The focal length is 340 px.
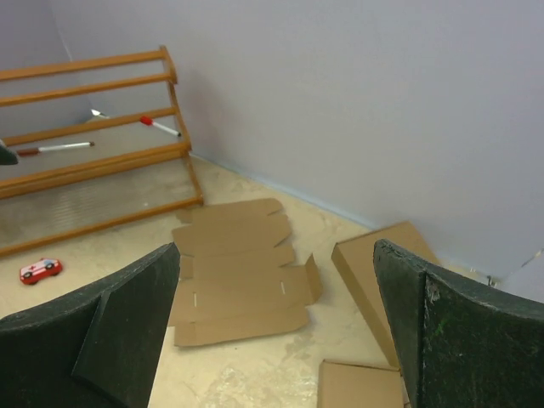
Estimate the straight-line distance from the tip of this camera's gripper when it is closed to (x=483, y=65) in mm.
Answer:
507

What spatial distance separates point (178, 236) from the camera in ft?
2.418

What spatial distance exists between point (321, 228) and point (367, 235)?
119 mm

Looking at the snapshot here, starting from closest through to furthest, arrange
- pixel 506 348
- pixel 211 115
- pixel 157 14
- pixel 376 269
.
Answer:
pixel 506 348 → pixel 376 269 → pixel 157 14 → pixel 211 115

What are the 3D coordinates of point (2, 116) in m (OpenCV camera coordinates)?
(-0.604, -0.203, 0.722)

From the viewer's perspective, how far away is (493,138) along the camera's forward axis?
0.546 meters

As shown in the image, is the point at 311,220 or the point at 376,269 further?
the point at 311,220

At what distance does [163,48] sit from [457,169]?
60.9 centimetres

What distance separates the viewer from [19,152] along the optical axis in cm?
65.6

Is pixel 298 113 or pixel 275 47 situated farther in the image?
pixel 298 113

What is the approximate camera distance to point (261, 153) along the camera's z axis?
0.814 meters

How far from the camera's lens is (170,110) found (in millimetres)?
760

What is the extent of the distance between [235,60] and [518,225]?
0.639 metres

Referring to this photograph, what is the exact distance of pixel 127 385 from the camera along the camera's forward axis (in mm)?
97

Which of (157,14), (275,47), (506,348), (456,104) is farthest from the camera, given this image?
(157,14)

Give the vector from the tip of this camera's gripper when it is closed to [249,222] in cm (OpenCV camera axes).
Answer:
(-6.5, 1.6, 63.1)

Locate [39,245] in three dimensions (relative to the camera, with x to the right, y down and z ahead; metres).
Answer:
(-0.503, 0.078, 0.696)

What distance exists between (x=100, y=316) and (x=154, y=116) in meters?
0.746

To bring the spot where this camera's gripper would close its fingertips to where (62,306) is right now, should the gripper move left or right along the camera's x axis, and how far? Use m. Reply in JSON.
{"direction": "left", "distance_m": 0.050}

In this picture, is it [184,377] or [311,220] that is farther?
[311,220]

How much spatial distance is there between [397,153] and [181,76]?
0.507 metres

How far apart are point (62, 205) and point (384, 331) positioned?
75.5cm

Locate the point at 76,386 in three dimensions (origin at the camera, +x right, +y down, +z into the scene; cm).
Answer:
(-4.6, 4.1, 7.5)

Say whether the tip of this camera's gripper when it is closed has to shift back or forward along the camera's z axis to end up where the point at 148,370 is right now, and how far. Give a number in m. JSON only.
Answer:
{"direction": "back", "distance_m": 0.038}

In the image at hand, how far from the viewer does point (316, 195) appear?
0.826 m

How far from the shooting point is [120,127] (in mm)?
729

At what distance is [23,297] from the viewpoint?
2.078 feet
